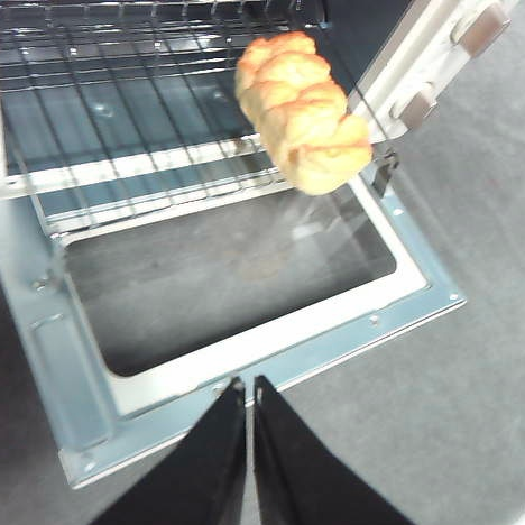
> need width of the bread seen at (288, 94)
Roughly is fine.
I'd put it at 5 cm.
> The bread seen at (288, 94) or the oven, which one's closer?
Should be the bread.
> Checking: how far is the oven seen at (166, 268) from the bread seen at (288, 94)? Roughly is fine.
I'd say 14 cm.
